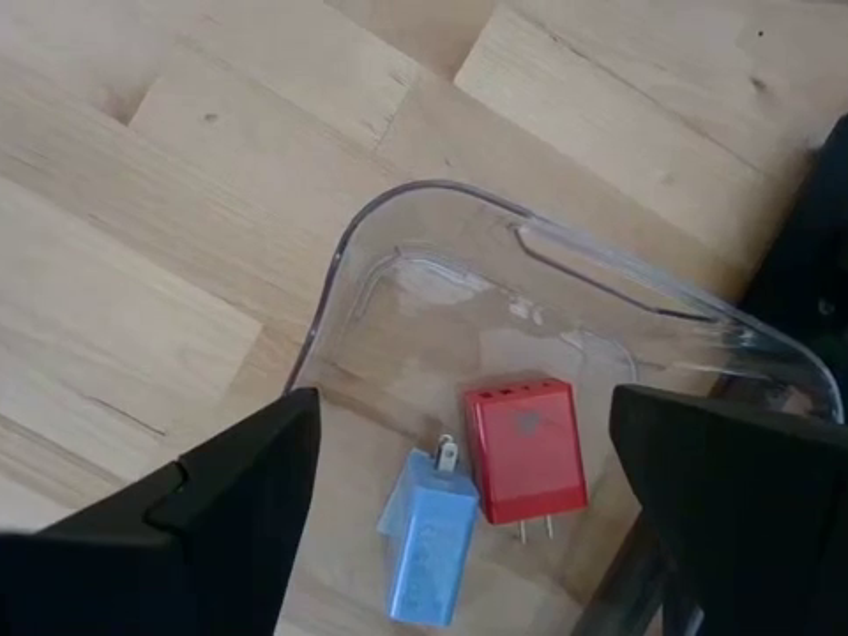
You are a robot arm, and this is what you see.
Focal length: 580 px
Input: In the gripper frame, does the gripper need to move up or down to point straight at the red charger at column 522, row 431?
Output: Down.
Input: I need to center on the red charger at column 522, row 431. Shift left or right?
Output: Right.
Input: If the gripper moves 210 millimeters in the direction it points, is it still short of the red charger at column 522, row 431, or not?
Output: No.
